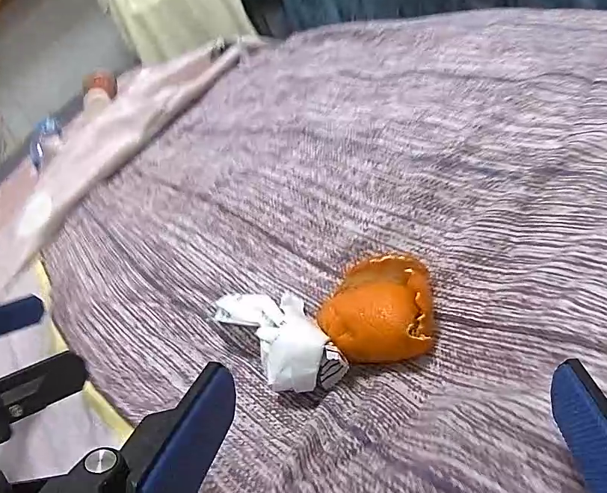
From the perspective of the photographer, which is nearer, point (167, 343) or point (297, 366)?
point (297, 366)

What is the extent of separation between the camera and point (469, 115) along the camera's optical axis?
26.3 centimetres

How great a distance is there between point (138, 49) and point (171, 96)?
3.258 ft

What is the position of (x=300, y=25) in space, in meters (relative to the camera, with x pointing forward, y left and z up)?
(1.802, 0.046, 0.935)

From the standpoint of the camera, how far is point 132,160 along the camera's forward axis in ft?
1.939

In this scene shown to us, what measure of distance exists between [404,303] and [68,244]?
16.40 inches

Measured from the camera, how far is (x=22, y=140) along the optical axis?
1.941 meters

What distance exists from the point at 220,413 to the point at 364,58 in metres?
0.380

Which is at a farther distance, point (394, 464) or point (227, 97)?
point (227, 97)

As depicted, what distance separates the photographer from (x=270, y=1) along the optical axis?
1.980 meters

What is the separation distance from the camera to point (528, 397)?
13.6 cm

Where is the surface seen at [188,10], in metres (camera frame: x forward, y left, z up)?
(1.411, 0.431, 0.798)

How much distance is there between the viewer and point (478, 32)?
1.076 ft

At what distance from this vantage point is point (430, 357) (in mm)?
205

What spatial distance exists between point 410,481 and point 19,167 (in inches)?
48.49

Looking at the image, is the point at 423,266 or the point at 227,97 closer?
the point at 423,266

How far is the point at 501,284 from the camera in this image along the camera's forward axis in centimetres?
19.5

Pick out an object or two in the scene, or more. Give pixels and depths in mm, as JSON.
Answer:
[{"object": "crumpled white wrapper", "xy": [285, 336], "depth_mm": 221}, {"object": "orange peel", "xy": [383, 317], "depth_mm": 211}]
